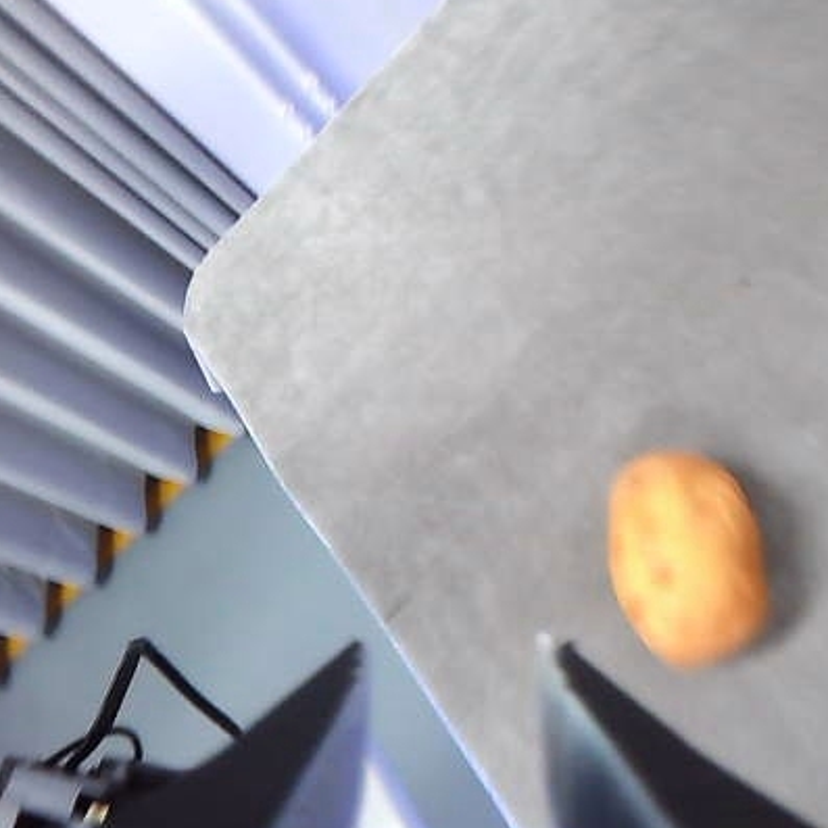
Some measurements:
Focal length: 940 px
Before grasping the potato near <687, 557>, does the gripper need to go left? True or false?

False

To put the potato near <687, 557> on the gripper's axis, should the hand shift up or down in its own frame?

Down

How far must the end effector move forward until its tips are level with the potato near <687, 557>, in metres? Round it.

0.22 m

